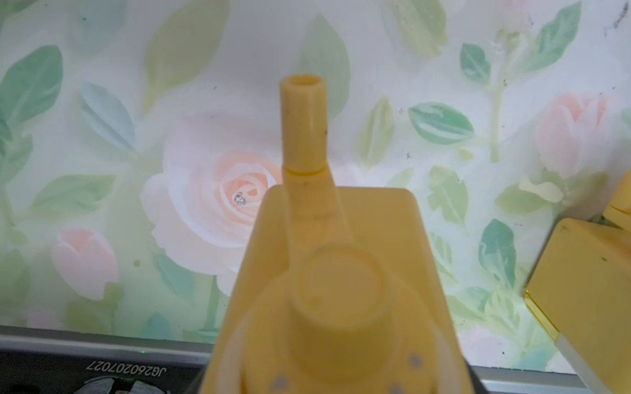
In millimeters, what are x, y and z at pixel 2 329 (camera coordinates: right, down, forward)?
(-181, 70, 232)

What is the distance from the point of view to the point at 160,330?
0.24 metres

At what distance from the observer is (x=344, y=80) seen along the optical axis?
0.18 meters

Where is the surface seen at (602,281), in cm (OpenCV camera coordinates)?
(14.2, 3.8, 17.5)

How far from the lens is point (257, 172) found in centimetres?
19.5

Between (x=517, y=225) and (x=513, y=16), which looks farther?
(x=517, y=225)

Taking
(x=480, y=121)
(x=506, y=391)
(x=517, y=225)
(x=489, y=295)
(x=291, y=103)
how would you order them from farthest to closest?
(x=489, y=295) → (x=517, y=225) → (x=480, y=121) → (x=291, y=103) → (x=506, y=391)

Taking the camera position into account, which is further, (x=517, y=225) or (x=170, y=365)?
(x=517, y=225)

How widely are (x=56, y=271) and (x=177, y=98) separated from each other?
4.69 inches

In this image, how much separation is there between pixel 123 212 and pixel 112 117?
49 mm

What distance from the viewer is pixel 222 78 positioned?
17.5cm

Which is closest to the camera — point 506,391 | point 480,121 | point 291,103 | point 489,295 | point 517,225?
point 506,391

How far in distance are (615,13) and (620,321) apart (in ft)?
0.46

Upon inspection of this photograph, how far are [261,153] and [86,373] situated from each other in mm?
167

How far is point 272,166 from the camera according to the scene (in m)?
0.19

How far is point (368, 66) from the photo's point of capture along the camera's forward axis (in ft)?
0.57

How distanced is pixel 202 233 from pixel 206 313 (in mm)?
51

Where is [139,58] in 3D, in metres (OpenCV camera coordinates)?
(-0.083, -0.062, 0.171)

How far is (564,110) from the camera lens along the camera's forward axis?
184mm

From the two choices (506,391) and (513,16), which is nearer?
(506,391)

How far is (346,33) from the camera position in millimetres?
167

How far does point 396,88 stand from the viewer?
17.8cm

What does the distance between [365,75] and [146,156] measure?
4.67 inches
